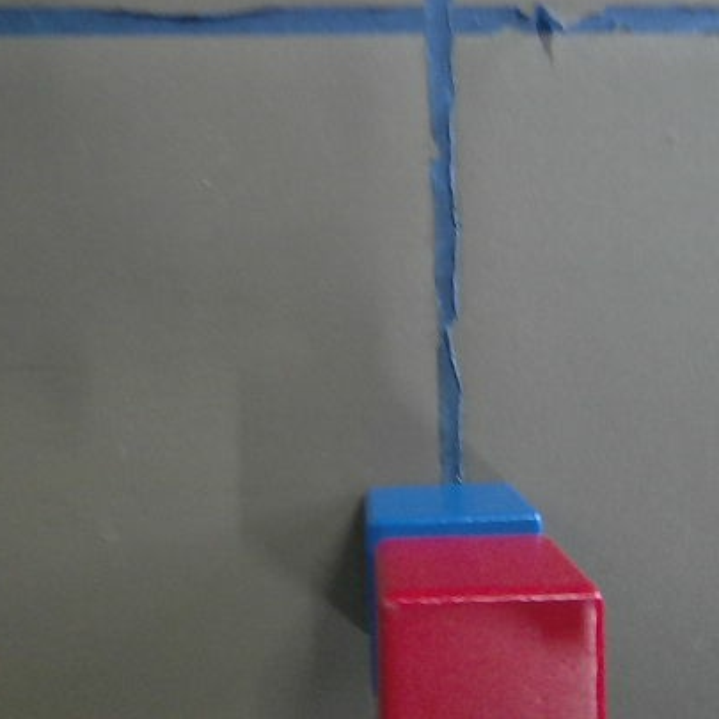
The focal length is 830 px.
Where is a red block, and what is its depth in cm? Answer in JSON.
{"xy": [490, 620], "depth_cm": 18.0}
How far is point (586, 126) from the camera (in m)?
0.29
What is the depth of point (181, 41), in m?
0.28
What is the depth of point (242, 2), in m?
0.28
